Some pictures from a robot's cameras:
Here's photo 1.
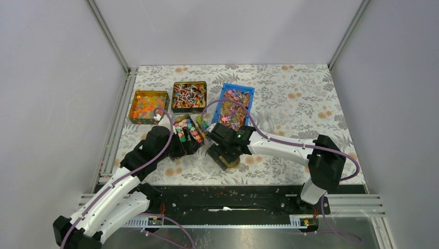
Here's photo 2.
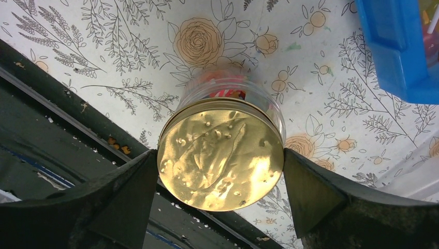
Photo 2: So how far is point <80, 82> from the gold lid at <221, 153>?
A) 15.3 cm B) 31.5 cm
A

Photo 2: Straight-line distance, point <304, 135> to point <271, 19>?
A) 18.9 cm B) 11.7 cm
B

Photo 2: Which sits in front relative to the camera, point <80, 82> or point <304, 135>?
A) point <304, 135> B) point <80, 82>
B

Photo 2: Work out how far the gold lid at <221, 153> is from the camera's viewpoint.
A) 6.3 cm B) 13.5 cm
B

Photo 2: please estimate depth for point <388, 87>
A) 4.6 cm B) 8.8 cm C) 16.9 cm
C

